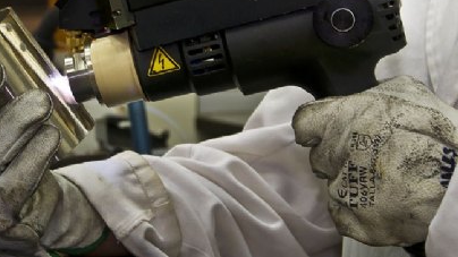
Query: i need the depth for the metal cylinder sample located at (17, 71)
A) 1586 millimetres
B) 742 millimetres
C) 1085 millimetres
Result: A)
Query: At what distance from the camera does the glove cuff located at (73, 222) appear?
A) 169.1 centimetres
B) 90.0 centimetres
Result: A)
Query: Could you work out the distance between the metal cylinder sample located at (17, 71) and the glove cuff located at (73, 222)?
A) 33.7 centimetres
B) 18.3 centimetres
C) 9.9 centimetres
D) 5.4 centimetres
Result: B)
